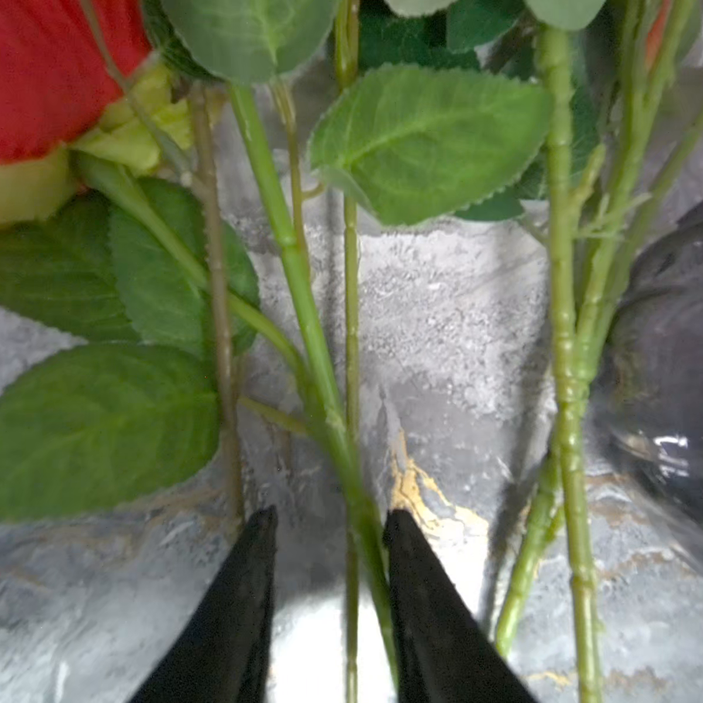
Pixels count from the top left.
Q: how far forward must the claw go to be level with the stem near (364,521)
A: 5mm in the pointing direction.
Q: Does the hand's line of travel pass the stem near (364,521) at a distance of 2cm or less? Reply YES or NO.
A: YES
